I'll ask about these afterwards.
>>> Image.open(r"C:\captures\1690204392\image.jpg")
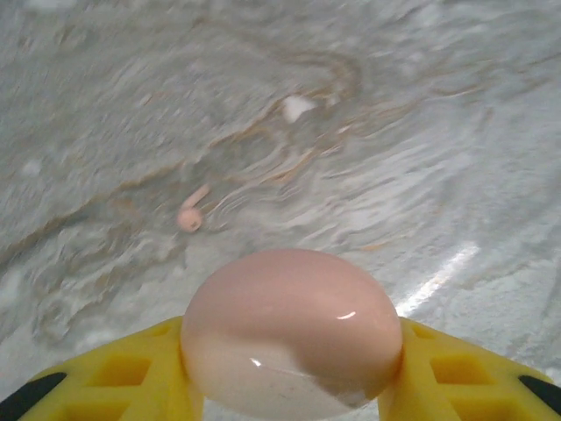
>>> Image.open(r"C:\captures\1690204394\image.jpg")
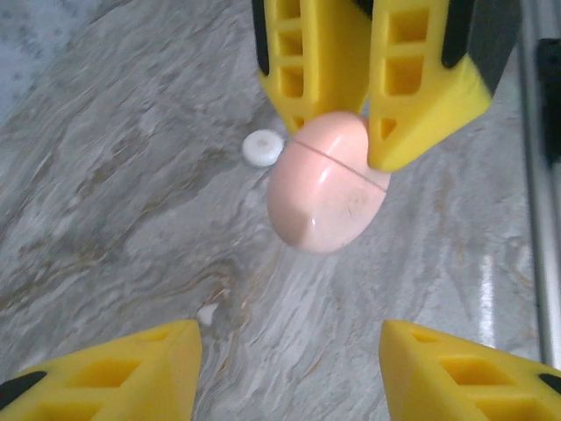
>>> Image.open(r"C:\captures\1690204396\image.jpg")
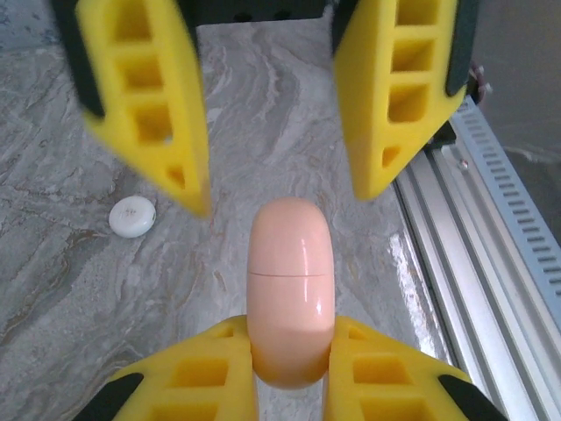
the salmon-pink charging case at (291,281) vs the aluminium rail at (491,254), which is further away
the aluminium rail

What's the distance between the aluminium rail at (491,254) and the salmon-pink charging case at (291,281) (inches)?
13.2 inches

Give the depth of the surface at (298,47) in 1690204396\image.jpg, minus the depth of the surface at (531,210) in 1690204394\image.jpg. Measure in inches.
7.3 inches

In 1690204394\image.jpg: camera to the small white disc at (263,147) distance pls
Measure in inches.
15.9 inches

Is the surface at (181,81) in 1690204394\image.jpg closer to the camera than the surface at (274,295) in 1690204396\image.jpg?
no

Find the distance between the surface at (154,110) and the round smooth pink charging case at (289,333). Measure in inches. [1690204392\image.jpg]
8.4 inches

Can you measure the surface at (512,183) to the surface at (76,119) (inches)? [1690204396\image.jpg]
22.4 inches

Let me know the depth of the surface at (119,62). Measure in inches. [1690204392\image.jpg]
9.1 inches

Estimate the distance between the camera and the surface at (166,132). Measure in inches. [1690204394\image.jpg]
18.3 inches

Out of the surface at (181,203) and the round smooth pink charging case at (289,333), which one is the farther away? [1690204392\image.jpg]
the surface at (181,203)

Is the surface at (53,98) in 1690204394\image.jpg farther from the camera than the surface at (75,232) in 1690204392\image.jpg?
yes

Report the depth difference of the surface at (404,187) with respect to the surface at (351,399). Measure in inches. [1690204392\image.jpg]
7.2 inches

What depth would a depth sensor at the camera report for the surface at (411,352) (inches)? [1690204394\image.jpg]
2.7 inches

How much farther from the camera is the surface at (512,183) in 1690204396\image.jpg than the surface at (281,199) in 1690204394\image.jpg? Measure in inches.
10.8 inches

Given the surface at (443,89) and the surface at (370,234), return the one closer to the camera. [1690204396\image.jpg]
the surface at (443,89)

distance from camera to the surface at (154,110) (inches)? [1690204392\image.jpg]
9.2 inches

